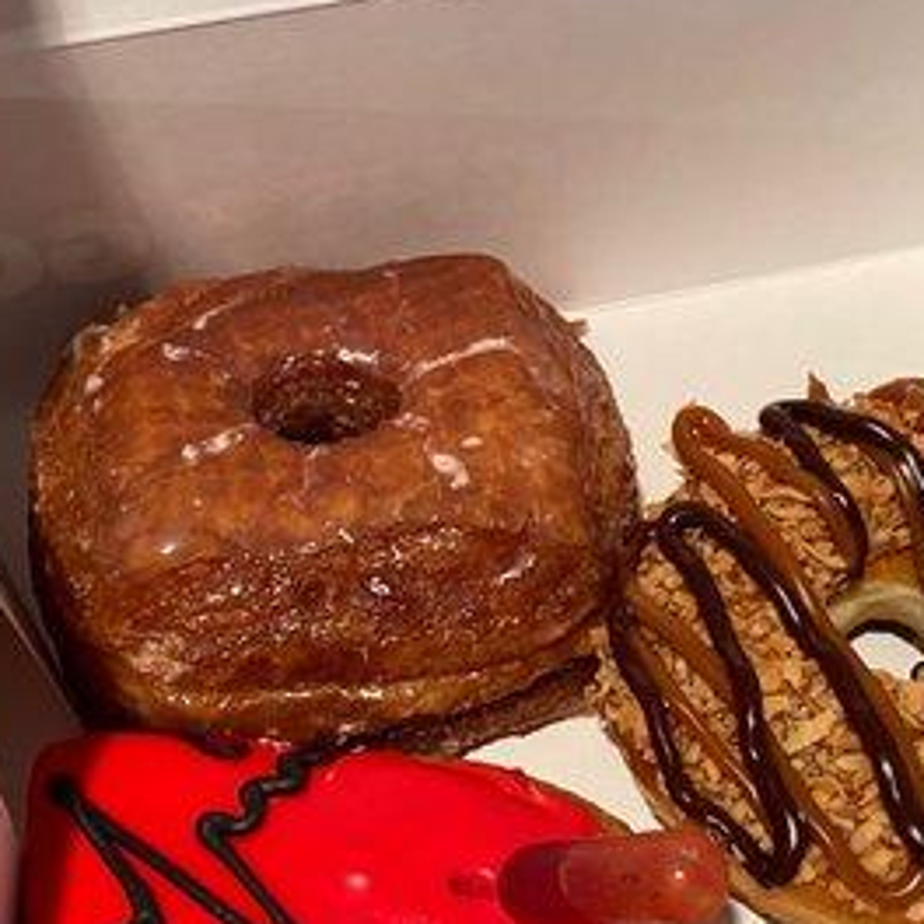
I need the actual distance from pixel <890, 75> to the flaky layered pastry seen at <334, 509>, not the on-screen one. -> Roughly 0.135 m in a straight line.
the camera and the flaky layered pastry less than 0.7 m apart? -> yes
Work out which of pixel <257, 558> and pixel <890, 75> is closer to the camera. -> That would be pixel <257, 558>.
What's the distance to pixel <705, 649> from the camera position? -> Close to 0.439 m.
